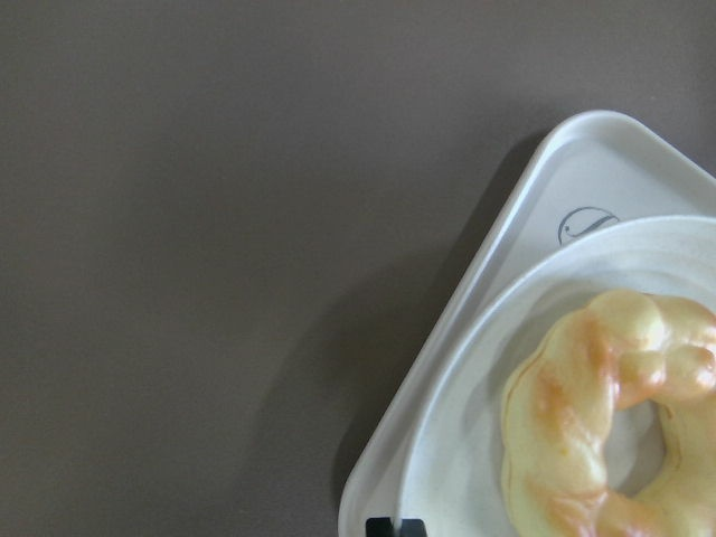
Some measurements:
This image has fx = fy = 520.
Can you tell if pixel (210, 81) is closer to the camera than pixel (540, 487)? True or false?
false

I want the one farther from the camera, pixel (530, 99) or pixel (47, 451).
pixel (530, 99)

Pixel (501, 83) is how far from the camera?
8.9 inches

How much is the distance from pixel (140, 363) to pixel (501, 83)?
7.3 inches

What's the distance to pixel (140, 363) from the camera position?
7.6 inches

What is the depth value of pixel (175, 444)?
7.6 inches

